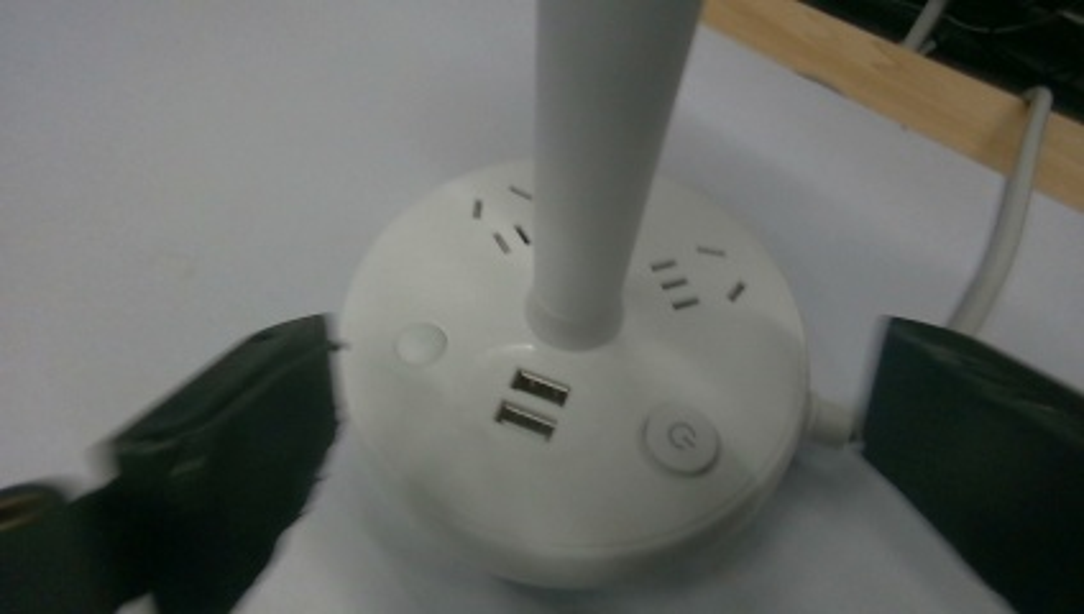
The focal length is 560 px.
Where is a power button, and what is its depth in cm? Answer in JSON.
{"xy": [678, 431], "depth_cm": 12.0}
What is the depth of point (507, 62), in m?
0.246
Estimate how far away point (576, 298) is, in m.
0.120
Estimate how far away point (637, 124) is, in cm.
8.3
